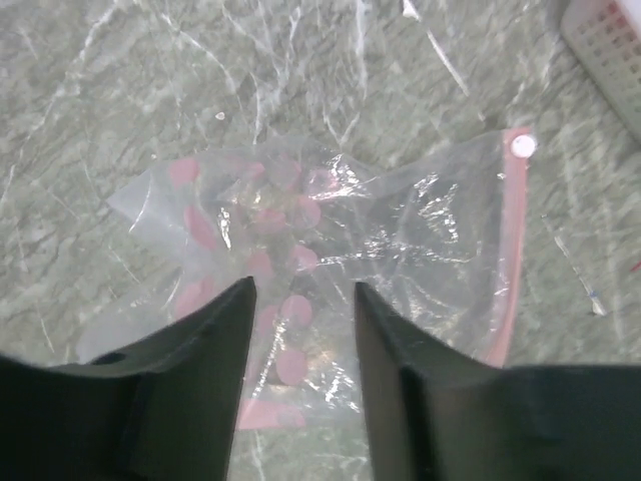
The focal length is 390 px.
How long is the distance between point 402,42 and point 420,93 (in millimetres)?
44

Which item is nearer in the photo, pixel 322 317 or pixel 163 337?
pixel 163 337

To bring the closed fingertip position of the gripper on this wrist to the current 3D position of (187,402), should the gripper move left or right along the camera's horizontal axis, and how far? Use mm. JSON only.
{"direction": "left", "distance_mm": 20}

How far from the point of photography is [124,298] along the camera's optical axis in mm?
330

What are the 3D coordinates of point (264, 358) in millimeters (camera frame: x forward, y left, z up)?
(335, 46, -98)

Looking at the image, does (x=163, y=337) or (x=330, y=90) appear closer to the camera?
(x=163, y=337)

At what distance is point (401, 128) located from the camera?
1.061 feet

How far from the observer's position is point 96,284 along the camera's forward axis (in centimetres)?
32.9

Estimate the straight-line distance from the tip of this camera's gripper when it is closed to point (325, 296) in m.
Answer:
0.185

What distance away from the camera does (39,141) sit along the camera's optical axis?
1.050 feet

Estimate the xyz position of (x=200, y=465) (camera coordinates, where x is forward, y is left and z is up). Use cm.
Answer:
(8.7, 2.7, -5.0)

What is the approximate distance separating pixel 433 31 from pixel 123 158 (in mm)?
275

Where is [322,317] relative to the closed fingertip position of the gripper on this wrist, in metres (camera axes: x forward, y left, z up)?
(0.183, -0.008, -0.045)

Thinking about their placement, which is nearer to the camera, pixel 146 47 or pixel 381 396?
pixel 381 396

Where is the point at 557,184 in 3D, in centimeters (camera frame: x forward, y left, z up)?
(32.8, -20.1, 4.9)

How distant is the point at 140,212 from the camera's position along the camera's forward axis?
0.323 m

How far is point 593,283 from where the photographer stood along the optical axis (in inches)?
13.15

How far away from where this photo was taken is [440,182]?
1.072 feet

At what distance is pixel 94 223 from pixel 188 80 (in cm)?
14.2

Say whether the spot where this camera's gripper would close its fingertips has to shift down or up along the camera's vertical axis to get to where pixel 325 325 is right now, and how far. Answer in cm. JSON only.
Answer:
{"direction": "down", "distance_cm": 5.2}

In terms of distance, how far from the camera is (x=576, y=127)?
0.325 m

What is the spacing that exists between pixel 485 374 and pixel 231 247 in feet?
0.924

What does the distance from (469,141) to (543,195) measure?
0.257 ft

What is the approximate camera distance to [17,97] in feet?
1.042

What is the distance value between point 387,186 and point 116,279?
0.240 m
